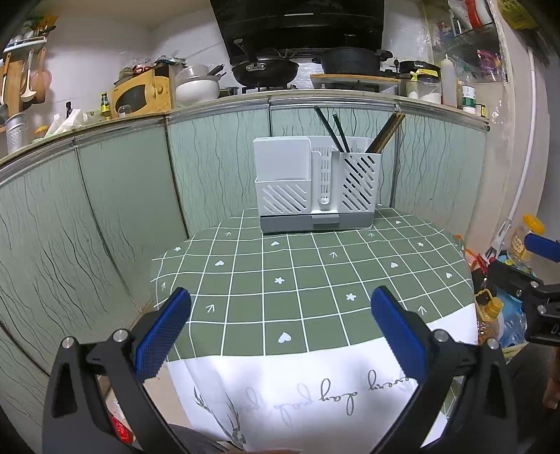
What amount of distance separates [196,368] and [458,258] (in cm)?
47.2

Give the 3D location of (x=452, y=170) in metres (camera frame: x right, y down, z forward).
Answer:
(0.664, -0.220, 0.630)

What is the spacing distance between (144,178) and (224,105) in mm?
404

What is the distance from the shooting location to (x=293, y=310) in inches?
10.57

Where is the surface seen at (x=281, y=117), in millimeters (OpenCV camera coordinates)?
(6, -381, 692)

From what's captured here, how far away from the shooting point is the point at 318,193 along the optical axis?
1.340ft

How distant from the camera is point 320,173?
39.0 centimetres

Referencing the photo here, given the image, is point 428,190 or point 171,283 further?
point 428,190

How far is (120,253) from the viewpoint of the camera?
23.35 inches

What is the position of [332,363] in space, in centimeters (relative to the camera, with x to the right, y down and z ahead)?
(5.6, 14.7, 19.8)

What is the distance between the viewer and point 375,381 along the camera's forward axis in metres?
0.168

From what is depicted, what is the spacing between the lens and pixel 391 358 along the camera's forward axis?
7.47 inches

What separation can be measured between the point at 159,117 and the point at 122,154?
26.1cm

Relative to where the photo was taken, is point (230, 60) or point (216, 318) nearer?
point (216, 318)

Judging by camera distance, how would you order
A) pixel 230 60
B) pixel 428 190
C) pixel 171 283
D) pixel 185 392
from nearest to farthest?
pixel 185 392, pixel 171 283, pixel 428 190, pixel 230 60

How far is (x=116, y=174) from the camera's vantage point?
55.8 centimetres

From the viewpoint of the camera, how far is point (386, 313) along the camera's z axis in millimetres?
90

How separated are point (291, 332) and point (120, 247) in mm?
659

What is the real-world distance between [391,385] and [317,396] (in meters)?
0.079

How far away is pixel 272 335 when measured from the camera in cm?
23.6

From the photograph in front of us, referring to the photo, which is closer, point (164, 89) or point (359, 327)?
point (359, 327)

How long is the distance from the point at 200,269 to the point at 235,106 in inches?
24.20

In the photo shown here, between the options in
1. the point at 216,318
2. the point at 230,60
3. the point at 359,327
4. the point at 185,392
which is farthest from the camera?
the point at 230,60
